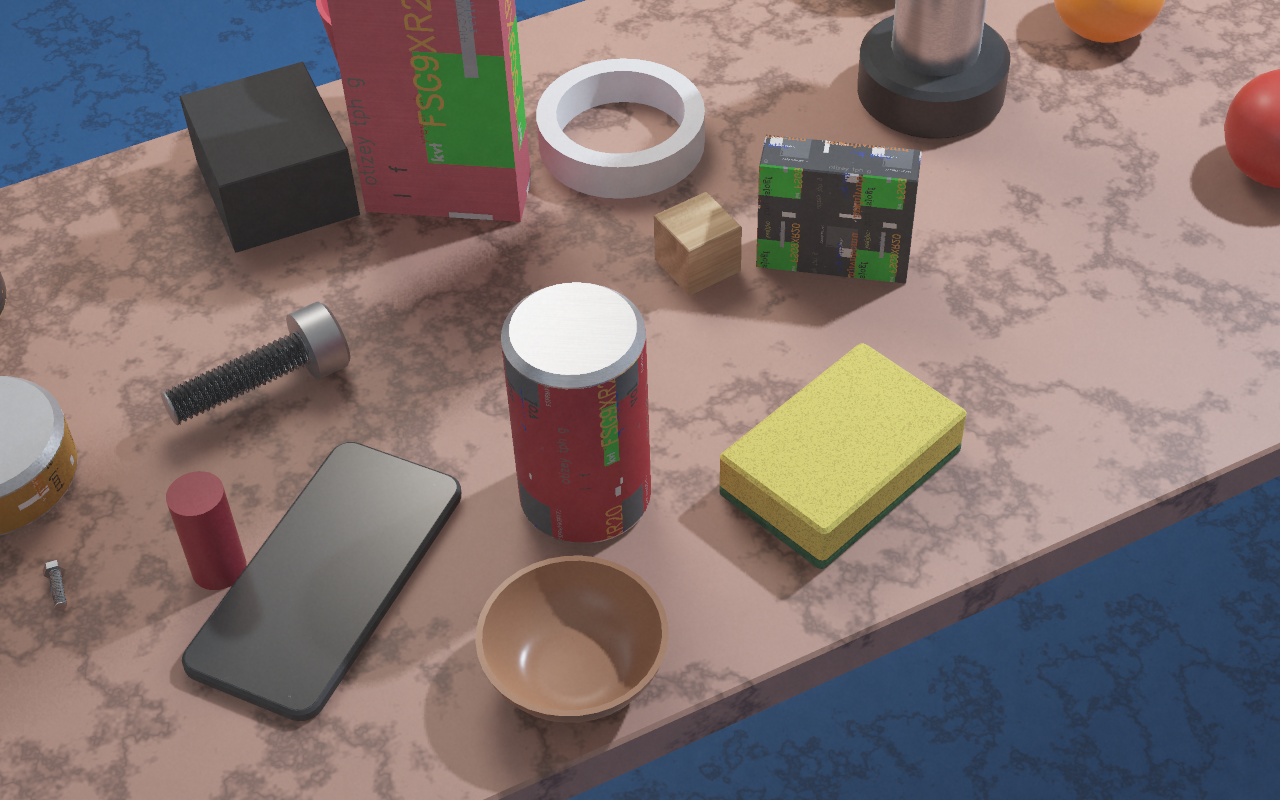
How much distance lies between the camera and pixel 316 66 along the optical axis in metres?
2.138

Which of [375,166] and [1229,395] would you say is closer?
[1229,395]

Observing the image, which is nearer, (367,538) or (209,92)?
(367,538)

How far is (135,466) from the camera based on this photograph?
94.8cm

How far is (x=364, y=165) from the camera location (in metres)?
1.044

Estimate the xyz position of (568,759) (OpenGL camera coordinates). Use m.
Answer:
(-0.032, -0.161, -0.828)

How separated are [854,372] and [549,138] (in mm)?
253

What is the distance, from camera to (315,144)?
1035mm

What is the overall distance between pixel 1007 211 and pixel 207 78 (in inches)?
51.57

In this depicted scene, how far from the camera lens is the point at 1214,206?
3.468 ft

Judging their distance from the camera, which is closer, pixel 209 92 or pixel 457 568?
pixel 457 568

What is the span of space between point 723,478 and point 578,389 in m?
0.124

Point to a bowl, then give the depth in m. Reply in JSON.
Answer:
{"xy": [572, 638], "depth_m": 0.866}

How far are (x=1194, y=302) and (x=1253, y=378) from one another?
0.060m

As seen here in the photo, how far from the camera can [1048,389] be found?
3.174 feet

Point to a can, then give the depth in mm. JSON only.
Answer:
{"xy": [579, 410], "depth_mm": 829}

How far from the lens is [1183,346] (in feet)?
3.233

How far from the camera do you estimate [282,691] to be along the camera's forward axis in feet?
2.774

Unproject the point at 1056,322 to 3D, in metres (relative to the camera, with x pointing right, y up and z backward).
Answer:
(0.225, 0.042, -0.999)
